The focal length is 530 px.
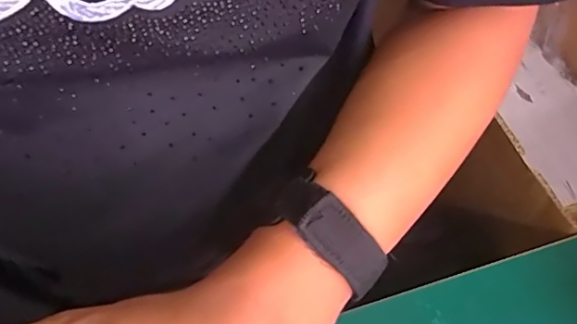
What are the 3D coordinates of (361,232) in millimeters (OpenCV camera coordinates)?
(33, 32, 233)

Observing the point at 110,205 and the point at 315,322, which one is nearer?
the point at 315,322

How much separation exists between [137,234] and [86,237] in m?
0.027

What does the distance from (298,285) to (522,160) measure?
0.220 meters

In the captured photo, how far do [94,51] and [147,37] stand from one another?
0.021m

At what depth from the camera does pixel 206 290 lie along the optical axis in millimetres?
218

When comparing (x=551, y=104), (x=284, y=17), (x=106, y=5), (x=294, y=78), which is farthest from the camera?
(x=551, y=104)

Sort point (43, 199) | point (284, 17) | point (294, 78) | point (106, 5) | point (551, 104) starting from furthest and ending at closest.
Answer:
1. point (551, 104)
2. point (43, 199)
3. point (294, 78)
4. point (284, 17)
5. point (106, 5)

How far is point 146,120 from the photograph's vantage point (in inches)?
10.89

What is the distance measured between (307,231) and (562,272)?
0.203 meters

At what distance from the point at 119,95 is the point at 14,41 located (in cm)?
6.2

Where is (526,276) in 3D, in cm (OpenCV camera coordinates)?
(15.5, 7.5, 32.5)

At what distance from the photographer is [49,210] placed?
0.996ft

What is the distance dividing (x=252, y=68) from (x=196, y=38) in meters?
0.049

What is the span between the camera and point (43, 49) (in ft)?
0.698

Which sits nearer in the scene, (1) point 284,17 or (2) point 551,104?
(1) point 284,17

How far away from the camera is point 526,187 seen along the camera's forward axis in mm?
364

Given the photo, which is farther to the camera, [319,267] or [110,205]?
[110,205]

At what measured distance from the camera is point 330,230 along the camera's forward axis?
226 mm

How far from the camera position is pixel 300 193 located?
24.2cm

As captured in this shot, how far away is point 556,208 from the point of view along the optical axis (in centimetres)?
33.8

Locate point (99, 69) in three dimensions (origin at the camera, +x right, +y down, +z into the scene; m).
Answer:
(-0.076, -0.038, 0.237)

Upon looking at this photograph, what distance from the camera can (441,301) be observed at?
0.313 metres
